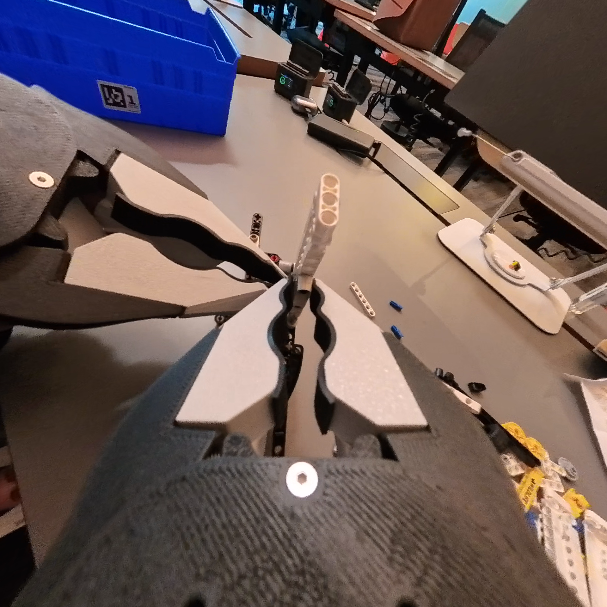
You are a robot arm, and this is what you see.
direct distance the spot at pixel <550, 197>–the spot at pixel <573, 67> (inches): 5.6
the spot at pixel <563, 261> observed depth (inches): 91.9
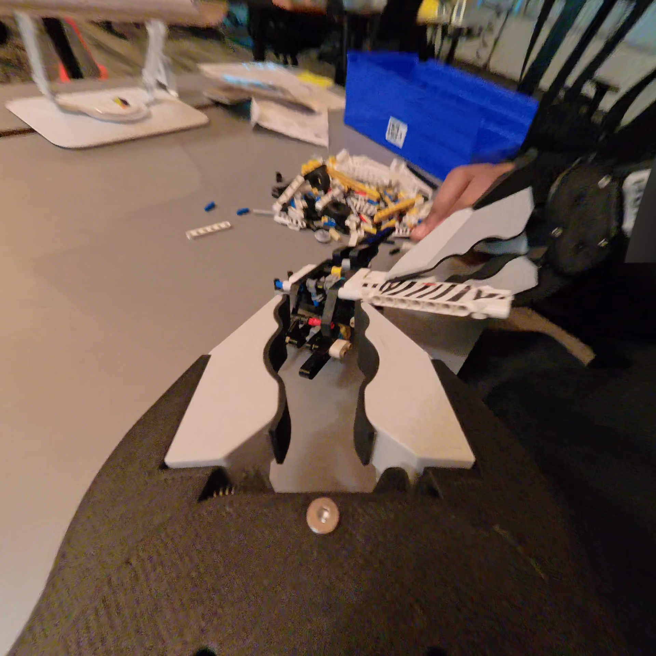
direct distance the spot at pixel <317, 64>–the spot at pixel <455, 296> (inches): 171.5
the spot at pixel <158, 296> observed depth (inches): 9.4
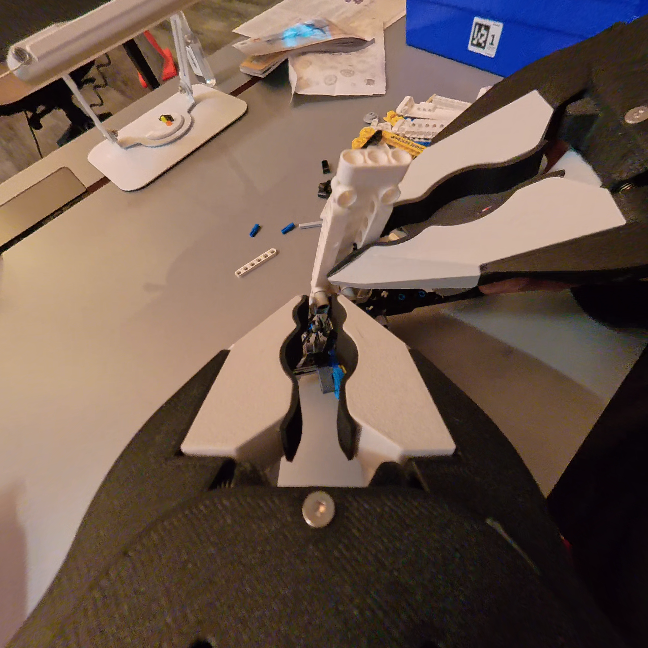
direct distance the spot at pixel <52, 305>–the spot at pixel <450, 437> (inches): 16.1
the spot at pixel <340, 29> observed depth (inches): 17.5
